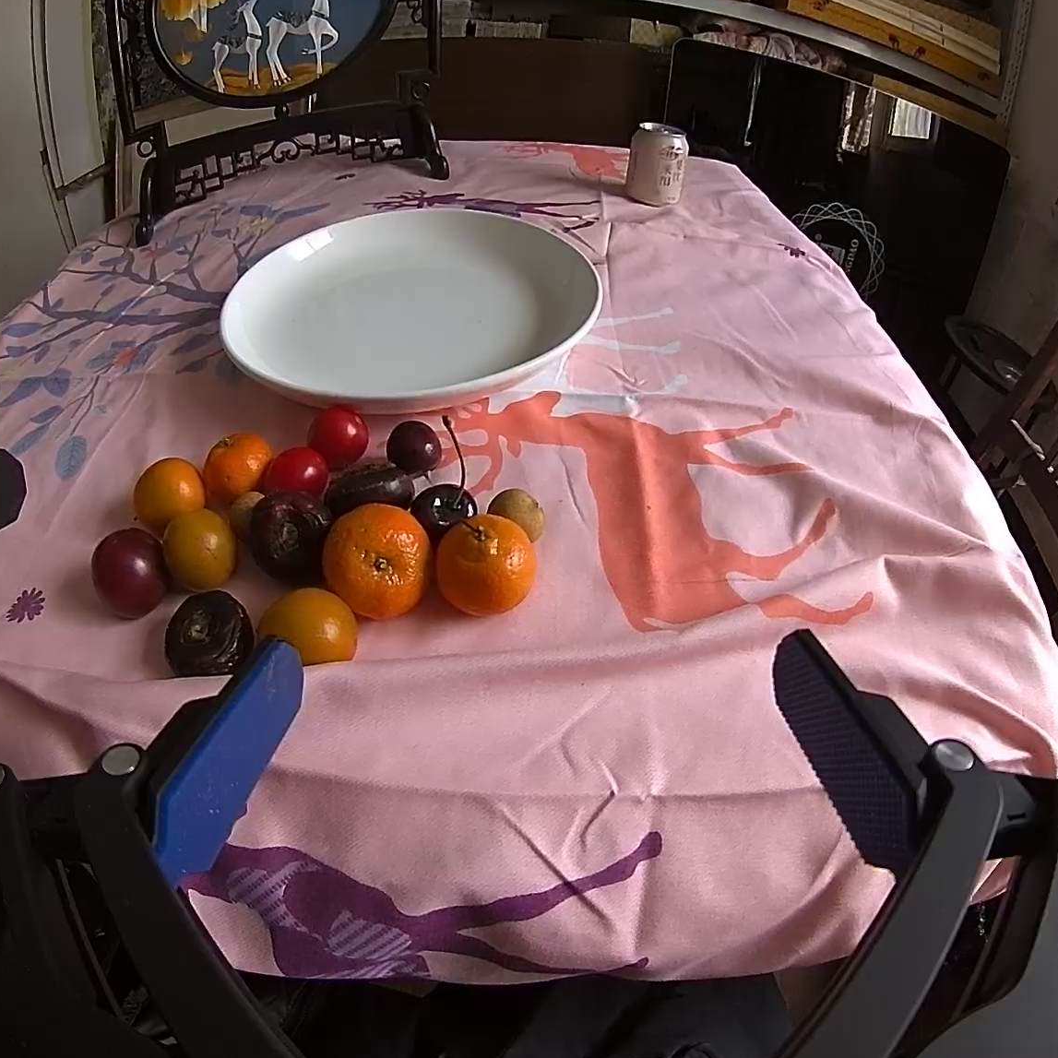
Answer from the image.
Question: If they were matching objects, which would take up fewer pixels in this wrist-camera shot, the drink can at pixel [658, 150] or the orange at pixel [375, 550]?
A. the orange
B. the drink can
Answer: B.

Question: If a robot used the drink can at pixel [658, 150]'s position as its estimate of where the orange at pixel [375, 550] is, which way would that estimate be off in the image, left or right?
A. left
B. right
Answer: B.

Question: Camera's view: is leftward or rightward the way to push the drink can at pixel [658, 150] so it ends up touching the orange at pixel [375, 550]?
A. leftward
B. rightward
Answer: A.

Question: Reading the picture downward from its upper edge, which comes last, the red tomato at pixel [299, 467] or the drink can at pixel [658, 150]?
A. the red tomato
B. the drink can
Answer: A.

